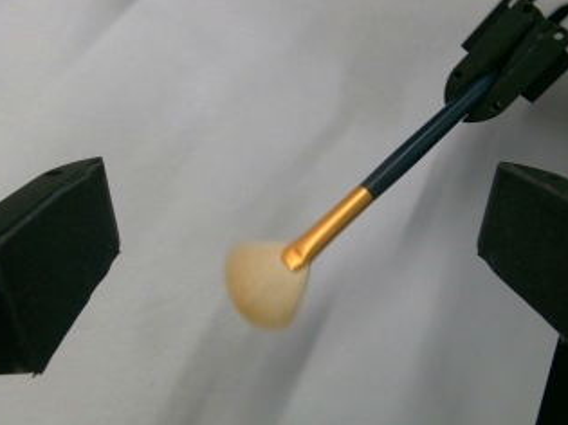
### Need depth of pixel (469, 382) from the camera. Measure in cm.
17.0

### What's the range from the camera to pixel (78, 278)? Measure in cm.
7.7

### Of the two, pixel (224, 319) and the makeup brush located at (343, 222), which one is farther back?
pixel (224, 319)

